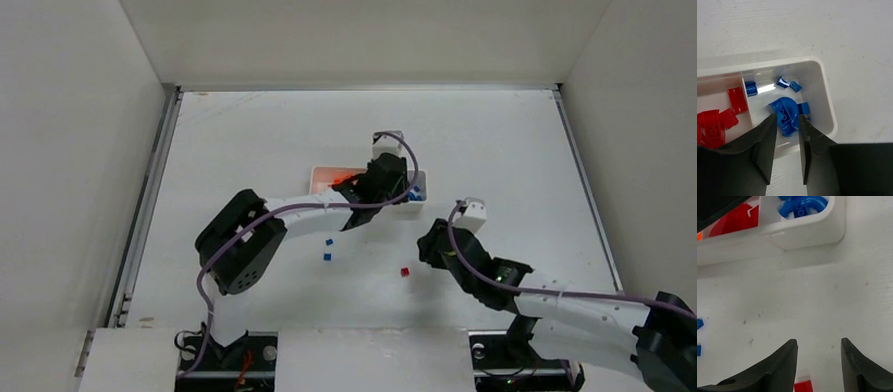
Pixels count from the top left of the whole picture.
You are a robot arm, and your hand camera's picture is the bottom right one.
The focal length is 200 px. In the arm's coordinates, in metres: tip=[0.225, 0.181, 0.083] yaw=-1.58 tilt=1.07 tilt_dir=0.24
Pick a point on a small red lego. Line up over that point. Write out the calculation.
Small red lego: at (803, 389)
Where the gripper would land: (846, 343)
Gap right in the picture ≈ -0.046 m
Gap up in the picture ≈ -0.047 m
Picture right, in the arm's axes = (cos(yaw), sin(yaw)) = (cos(-1.58), sin(-1.58)) = (-0.009, -1.000)
Picture up, in the arm's axes = (-sin(yaw), cos(yaw)) = (1.000, -0.009)
Move = gap right × picture right + gap up × picture up = -0.046 × (-0.009, -1.000) + (-0.047) × (1.000, -0.009) = (-0.047, 0.046) m
New position = tip + move = (0.225, 0.181) + (-0.047, 0.046) = (0.178, 0.227) m
Length of the move = √((-0.047)² + 0.046²) = 0.066 m
Lined up before the move (within 0.02 m)? 0.066 ≥ 0.02, so no
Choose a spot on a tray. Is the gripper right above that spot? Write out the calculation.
Tray: at (804, 236)
Where the gripper would land: (846, 343)
Gap right in the picture ≈ -0.026 m
Gap up in the picture ≈ 0.102 m
Picture right, in the arm's axes = (cos(yaw), sin(yaw)) = (cos(-1.58), sin(-1.58)) = (-0.009, -1.000)
Picture up, in the arm's axes = (-sin(yaw), cos(yaw)) = (1.000, -0.009)
Move = gap right × picture right + gap up × picture up = -0.026 × (-0.009, -1.000) + 0.102 × (1.000, -0.009) = (0.102, 0.025) m
New position = tip + move = (0.225, 0.181) + (0.102, 0.025) = (0.327, 0.206) m
Length of the move = √(0.102² + 0.025²) = 0.105 m
Lined up (within 0.02 m)? 0.105 ≥ 0.02, so no
